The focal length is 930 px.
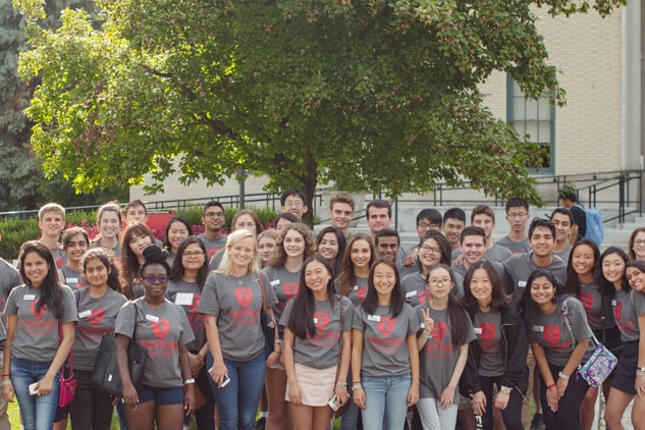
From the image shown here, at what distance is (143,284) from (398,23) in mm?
4368

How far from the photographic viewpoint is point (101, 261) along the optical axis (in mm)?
6324

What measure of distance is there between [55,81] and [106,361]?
6.73 m

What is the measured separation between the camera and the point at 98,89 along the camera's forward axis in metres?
11.2

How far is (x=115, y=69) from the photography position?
10880 millimetres

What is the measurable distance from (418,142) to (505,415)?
409 centimetres

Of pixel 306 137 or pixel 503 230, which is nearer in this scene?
pixel 306 137

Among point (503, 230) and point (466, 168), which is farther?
point (503, 230)

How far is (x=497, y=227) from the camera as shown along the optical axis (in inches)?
816

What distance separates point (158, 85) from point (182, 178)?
5.48ft

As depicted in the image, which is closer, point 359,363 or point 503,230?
point 359,363

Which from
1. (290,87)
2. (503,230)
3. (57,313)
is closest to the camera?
(57,313)

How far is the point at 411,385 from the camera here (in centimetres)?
646

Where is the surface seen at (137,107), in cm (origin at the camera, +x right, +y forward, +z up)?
(-206, 1026, 119)

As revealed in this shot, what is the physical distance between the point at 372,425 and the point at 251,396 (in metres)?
0.86

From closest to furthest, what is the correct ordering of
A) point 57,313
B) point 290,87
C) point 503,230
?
point 57,313
point 290,87
point 503,230

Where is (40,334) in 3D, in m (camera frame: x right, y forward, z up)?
(-1.89, 6.14, -0.80)

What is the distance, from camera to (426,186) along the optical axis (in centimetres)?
1089

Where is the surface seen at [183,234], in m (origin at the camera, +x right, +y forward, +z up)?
(-1.13, 7.59, -0.16)

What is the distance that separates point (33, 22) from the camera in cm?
1222

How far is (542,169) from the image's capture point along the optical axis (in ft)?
74.2

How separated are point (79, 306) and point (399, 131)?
4699 millimetres

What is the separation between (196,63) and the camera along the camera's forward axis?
33.9 ft
